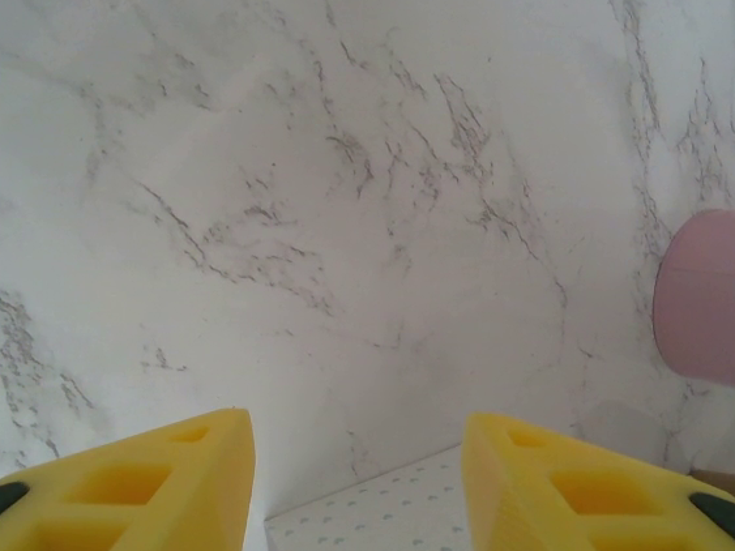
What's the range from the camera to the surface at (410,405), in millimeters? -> Looks like 224 mm.
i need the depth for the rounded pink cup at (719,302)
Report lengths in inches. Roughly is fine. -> Approximately 11 in.
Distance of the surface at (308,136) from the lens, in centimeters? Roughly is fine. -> 19 cm or so.
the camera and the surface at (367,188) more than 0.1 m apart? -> yes
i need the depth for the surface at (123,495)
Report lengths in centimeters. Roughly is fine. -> I'd estimate 7 cm.
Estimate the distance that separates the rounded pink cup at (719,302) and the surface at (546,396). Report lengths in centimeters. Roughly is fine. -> Estimated: 10 cm.
